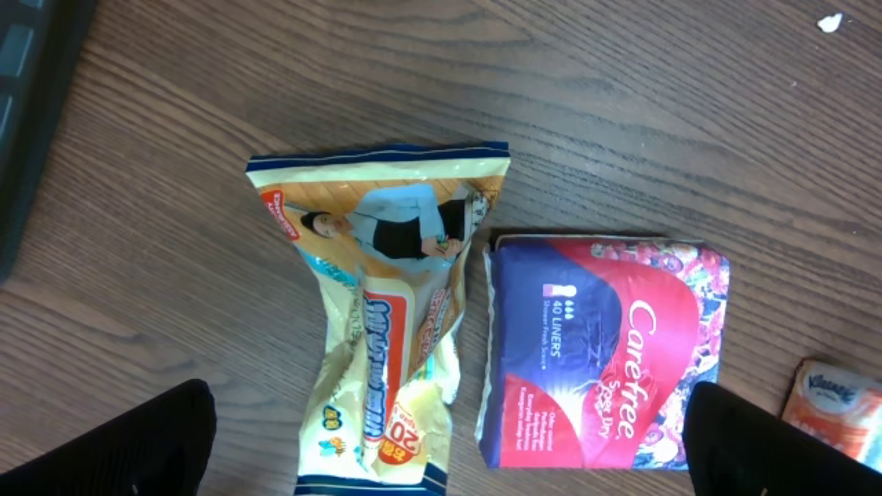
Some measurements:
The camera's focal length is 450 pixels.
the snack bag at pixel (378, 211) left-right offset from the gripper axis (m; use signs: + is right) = -0.03
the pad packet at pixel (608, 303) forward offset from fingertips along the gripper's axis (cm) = 12
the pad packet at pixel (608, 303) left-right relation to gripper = right
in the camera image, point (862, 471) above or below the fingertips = below
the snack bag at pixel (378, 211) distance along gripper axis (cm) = 13
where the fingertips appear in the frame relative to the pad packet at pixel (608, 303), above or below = below
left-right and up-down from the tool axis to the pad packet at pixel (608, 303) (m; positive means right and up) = [0.09, -0.05]
